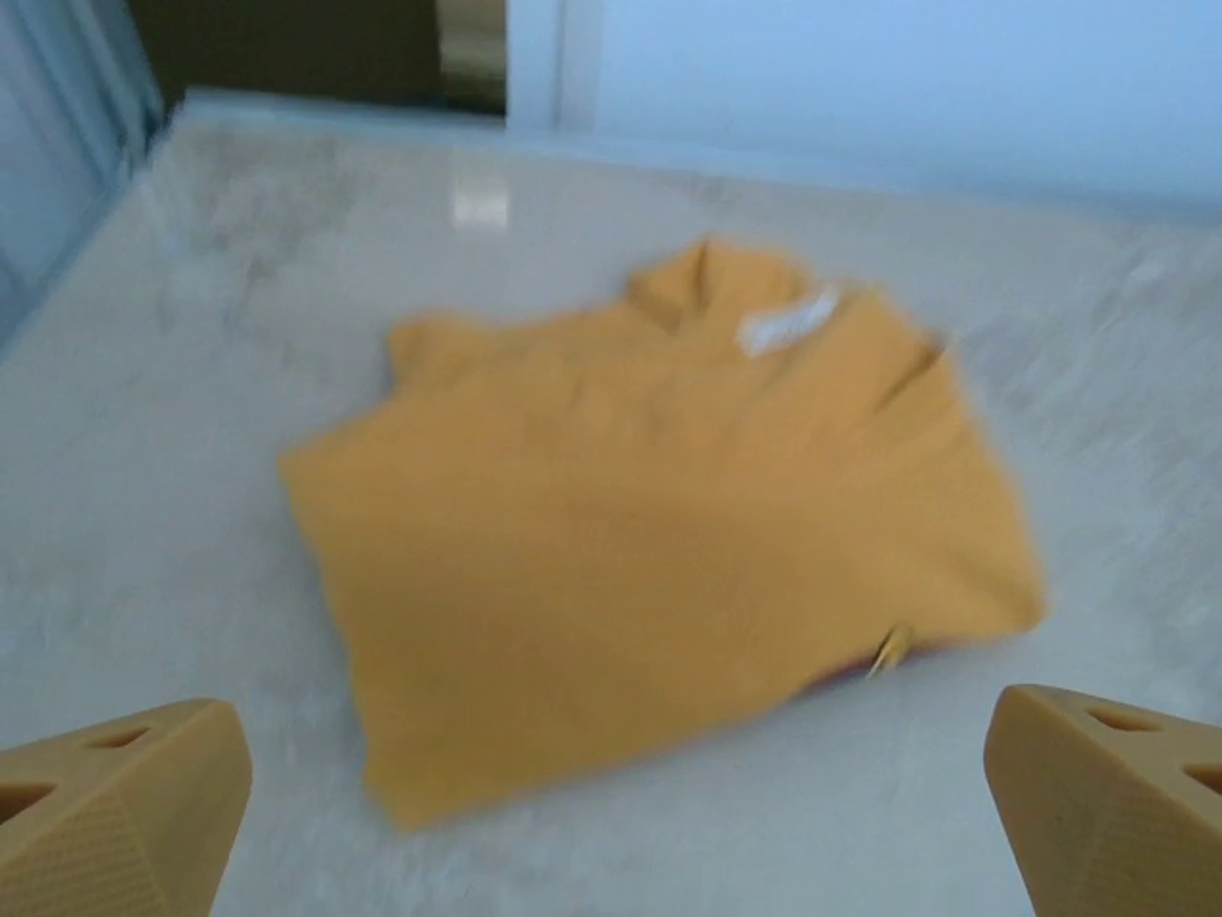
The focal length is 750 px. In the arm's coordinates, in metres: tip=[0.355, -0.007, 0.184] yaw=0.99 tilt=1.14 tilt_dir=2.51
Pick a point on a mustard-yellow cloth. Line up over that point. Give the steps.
Mustard-yellow cloth: at (608, 526)
Going straight down, the gripper lands at: (549, 911)
Error right in the picture: about 0.014 m
Error up in the picture: about 0.111 m
Picture right, in the arm's axes = (cos(yaw), sin(yaw)) = (cos(0.99), sin(0.99)) = (0.549, 0.836)
Picture up, in the arm's axes = (-sin(yaw), cos(yaw)) = (-0.836, 0.549)
Move = error right * picture right + error up * picture up = 0.014 * (0.549, 0.836) + 0.111 * (-0.836, 0.549) = (-0.085, 0.073) m
Goal = tip + move = (0.355, -0.007) + (-0.085, 0.073) = (0.270, 0.066) m
Length of the move = sqrt((-0.085)^2 + 0.073^2) = 0.112 m
Lined up to begin with (within 0.02 m)? 0.112 >= 0.02, so no
